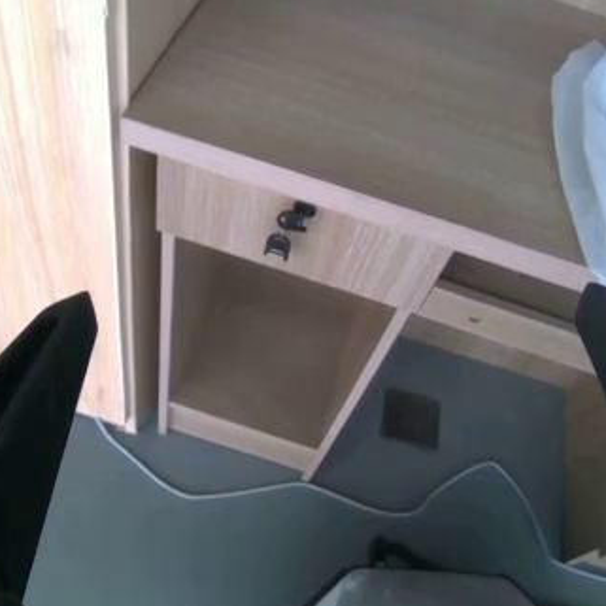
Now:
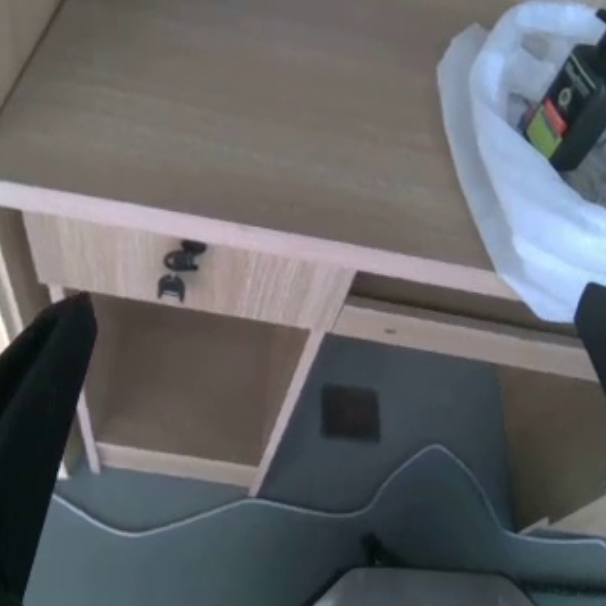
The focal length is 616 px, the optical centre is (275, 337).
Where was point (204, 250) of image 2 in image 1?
[314, 213]
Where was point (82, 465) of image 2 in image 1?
[151, 424]
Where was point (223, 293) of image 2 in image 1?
[323, 259]
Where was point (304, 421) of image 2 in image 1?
[365, 419]
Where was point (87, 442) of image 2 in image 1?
[161, 401]
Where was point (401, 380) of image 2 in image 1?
[466, 394]
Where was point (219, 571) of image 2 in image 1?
[265, 543]
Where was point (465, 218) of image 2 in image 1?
[563, 216]
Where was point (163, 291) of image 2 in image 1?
[269, 249]
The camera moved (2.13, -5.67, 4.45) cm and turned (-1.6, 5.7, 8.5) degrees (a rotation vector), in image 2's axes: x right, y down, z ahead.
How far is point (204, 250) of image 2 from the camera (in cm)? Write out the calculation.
In image 1: (314, 213)
Lens distortion: small
With the camera's turn undone = (314, 213) rotated by (1.6, -5.7, -8.5) degrees = (233, 195)
Parallax in y = 195 - 250 = -55 px
Pixels from centre = 195 - 337 = -142 px
Depth = (focal length * move down - pixels from centre * move ahead) / parallax = (616 * (-5.67) - (-142) * 4.45) / (-55) = (-3492.72 - (-631.9)) / (-55) = -2860.82 / (-55) = 52.0 cm
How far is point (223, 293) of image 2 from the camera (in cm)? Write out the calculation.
In image 1: (323, 259)
Lens distortion: small
With the camera's turn undone = (323, 259) rotated by (1.6, -5.7, -8.5) degrees = (249, 240)
Parallax in y = 240 - 293 = -53 px
Pixels from centre = 240 - 337 = -97 px
Depth = (focal length * move down - pixels from centre * move ahead) / parallax = (616 * (-5.67) - (-97) * 4.45) / (-53) = (-3492.72 - (-431.65)) / (-53) = -3061.07 / (-53) = 57.8 cm
